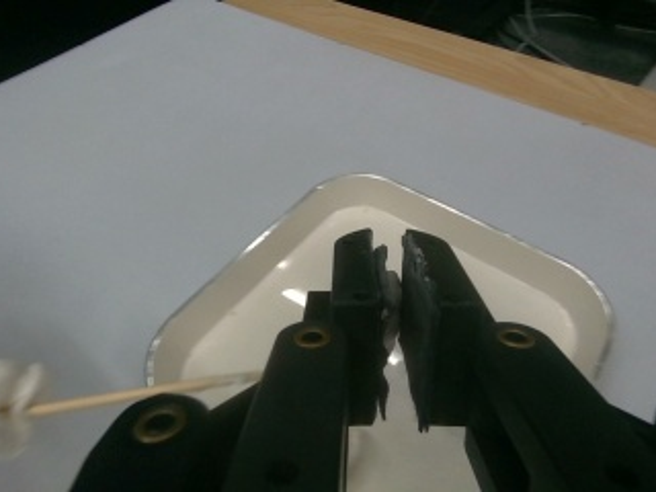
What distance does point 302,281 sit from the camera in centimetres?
22.0

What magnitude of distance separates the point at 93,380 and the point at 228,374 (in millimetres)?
61

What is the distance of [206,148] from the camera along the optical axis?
0.973ft

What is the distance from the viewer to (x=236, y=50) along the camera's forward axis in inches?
14.86

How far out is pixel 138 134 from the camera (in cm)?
31.3

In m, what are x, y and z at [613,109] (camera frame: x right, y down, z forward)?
(0.209, -0.100, 0.316)

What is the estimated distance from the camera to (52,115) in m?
0.338

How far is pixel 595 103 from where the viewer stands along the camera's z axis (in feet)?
1.058

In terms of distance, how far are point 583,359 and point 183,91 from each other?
318 millimetres

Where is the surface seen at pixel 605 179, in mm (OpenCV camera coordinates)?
(158, -38, 246)

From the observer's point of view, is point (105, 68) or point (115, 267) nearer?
point (115, 267)

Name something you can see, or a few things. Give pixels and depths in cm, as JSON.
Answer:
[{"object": "tray", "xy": [568, 277], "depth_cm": 19.0}]

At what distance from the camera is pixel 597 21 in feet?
4.671

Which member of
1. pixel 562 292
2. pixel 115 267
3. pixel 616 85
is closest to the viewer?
pixel 562 292

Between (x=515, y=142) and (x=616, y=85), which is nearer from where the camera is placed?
(x=515, y=142)

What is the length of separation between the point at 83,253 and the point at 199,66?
19.4 cm

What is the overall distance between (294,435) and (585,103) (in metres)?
0.359

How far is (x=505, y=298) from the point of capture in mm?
202
